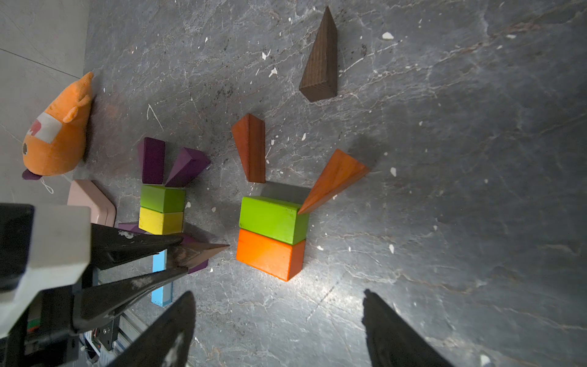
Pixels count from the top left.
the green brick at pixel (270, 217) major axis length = 7 cm
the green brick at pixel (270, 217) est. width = 3 cm
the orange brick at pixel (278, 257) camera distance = 18 cm
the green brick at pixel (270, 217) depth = 19 cm
